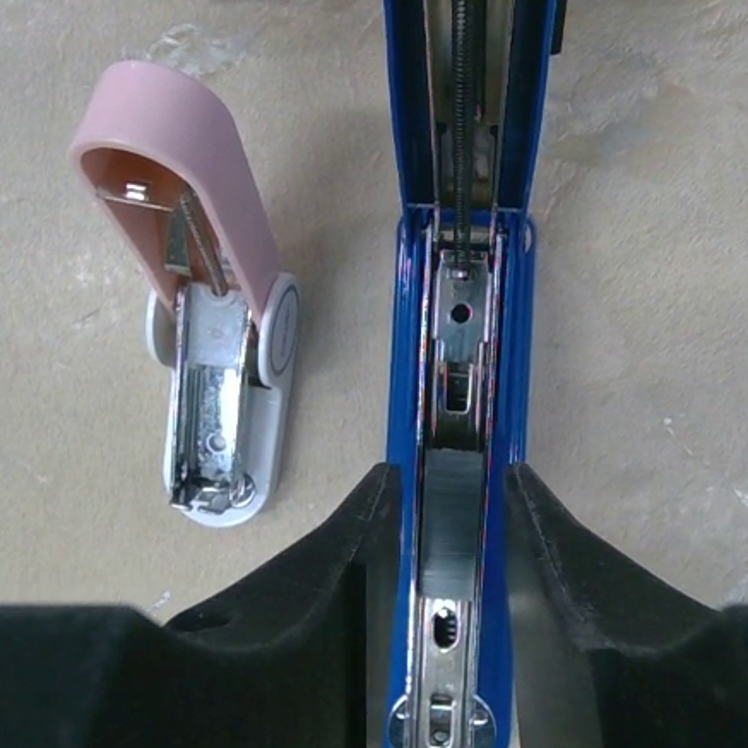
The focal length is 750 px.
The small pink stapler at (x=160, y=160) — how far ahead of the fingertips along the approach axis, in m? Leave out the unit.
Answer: 0.013
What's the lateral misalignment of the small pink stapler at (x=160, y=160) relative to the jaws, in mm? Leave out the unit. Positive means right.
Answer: -42
